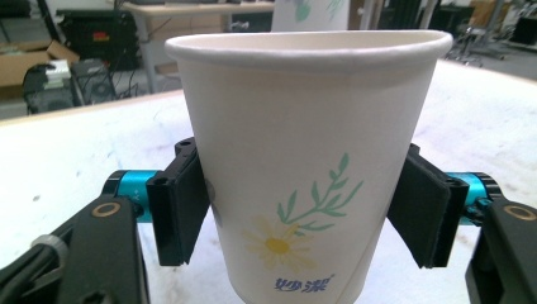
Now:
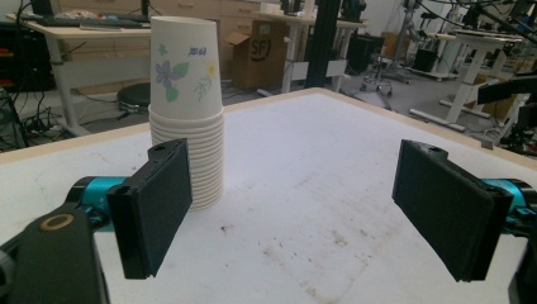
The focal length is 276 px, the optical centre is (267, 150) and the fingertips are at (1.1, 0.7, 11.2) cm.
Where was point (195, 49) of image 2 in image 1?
out of view
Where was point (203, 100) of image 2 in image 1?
[333, 21]
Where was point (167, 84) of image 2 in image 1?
[299, 1]
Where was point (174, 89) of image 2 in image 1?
[305, 6]
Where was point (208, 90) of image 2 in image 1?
[340, 9]
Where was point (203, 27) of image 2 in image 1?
out of view
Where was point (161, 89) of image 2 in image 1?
[290, 8]
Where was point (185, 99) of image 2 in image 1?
[315, 18]
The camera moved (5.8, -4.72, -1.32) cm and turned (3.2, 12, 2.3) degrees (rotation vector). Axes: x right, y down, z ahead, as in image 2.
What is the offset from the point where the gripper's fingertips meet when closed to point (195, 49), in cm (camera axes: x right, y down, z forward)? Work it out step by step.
In image 1: out of view, so can't triangulate
Depth by eye ≈ 22.1 cm
Right of the camera = (x − centre x) × depth / focal length = (195 − 267) × 22.1 / 276 = -5.8 cm
Down from the camera = (y − centre y) × depth / focal length = (49 − 150) × 22.1 / 276 = -8.1 cm
Offset = (right, down, depth) − fingertips = (-5.8, -8.1, 22.1) − (1.1, 0.7, 11.2) = (-6.9, -8.8, 10.9) cm
Between the fingers? no
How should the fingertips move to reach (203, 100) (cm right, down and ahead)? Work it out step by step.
In image 1: (333, 21)
Lens distortion: small
Without the rotation = (333, 21) rotated by (-3.2, -12, -2.3) degrees = (269, 41)
Disparity in x = 269 − 203 = 66 px
Pixels from centre = 269 − 267 = 2 px
Depth = (focal length × move right − pixels from centre × move ahead) / disparity = (276 × 5.8 − 2 × (-1.32)) / 66 = (1600.8 − (-2.64)) / 66 = 1603.44 / 66 = 24.3 cm
Right of the camera = (x − centre x) × depth / focal length = (203 − 267) × 24.3 / 276 = -5.6 cm
Down from the camera = (y − centre y) × depth / focal length = (100 − 150) × 24.3 / 276 = -4.4 cm
Offset = (right, down, depth) − fingertips = (-5.6, -4.4, 24.3) − (1.1, 0.7, 11.2) = (-6.7, -5.1, 13.1) cm
Between the fingers? no
